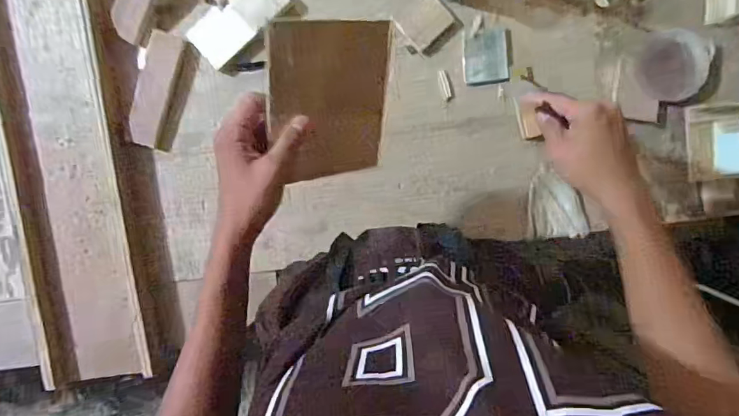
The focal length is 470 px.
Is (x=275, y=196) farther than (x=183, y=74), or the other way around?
(x=183, y=74)

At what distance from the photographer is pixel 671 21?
0.689m

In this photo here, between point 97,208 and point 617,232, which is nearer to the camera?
point 617,232

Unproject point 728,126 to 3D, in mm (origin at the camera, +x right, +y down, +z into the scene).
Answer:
(508, -115, 673)

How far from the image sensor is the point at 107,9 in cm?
65.9

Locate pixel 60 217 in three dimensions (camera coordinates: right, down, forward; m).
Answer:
(-0.456, 0.014, 0.696)

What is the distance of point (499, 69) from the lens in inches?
26.96

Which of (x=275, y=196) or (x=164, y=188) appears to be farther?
(x=164, y=188)

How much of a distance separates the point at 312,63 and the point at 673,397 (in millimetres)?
436

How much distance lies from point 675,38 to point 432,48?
342 mm

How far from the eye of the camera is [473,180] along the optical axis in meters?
0.697

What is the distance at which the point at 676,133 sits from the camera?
692 millimetres

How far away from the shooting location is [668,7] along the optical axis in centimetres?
68.3

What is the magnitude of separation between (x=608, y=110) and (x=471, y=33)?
0.881ft

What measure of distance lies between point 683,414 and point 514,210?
349 mm

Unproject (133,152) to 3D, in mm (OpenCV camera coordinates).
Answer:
(-336, -78, 675)

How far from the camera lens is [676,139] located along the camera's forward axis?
0.694 meters

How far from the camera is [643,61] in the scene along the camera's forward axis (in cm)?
68.3

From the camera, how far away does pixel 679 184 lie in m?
0.697

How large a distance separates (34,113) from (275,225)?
0.379 meters

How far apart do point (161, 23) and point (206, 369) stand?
0.493 meters
